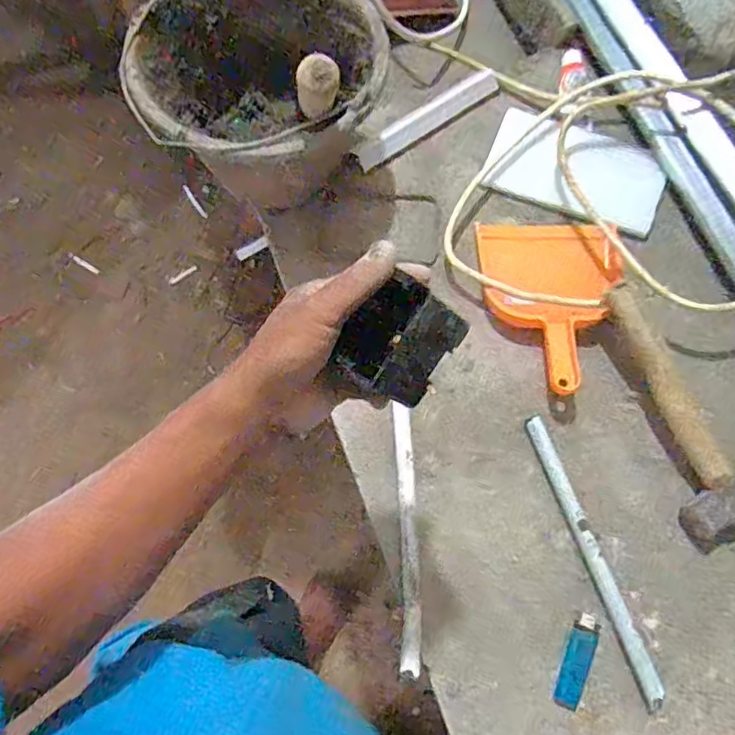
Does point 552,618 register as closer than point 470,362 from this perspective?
Yes

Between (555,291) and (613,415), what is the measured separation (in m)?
0.150

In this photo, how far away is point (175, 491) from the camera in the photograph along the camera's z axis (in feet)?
1.100

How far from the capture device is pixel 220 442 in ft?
1.119

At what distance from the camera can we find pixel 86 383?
4.463 ft

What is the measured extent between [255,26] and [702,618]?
0.767 metres

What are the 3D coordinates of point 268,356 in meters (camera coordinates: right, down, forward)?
(-0.059, -0.006, 0.338)

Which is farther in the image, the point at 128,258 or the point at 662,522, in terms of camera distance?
the point at 128,258

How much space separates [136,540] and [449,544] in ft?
1.088

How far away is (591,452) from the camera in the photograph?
1.940 feet

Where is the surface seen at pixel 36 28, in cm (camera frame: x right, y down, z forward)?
(-86.2, -88.4, 147.9)

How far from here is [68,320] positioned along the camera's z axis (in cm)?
140.9

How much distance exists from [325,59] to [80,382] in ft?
3.767

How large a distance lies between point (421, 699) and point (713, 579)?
0.302 metres

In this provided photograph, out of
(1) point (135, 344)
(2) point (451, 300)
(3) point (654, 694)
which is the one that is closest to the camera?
(3) point (654, 694)

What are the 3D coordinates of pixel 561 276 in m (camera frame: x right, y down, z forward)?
(0.221, -0.104, 0.647)

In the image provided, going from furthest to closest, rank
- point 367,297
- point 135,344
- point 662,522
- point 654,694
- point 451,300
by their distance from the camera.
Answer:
point 135,344, point 451,300, point 662,522, point 654,694, point 367,297

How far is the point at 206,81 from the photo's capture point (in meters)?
0.642

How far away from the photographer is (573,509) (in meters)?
0.557

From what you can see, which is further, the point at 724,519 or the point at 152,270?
the point at 152,270

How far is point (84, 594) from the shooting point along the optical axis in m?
0.309

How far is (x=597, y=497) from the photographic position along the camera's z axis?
57.6cm

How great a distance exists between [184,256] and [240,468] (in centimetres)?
119.5
